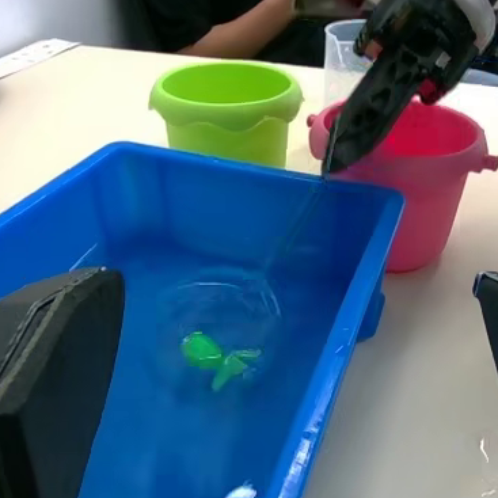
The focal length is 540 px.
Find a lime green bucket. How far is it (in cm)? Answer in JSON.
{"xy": [206, 122], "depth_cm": 35.5}
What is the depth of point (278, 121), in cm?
36.9
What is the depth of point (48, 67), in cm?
72.4
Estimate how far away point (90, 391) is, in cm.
7.9
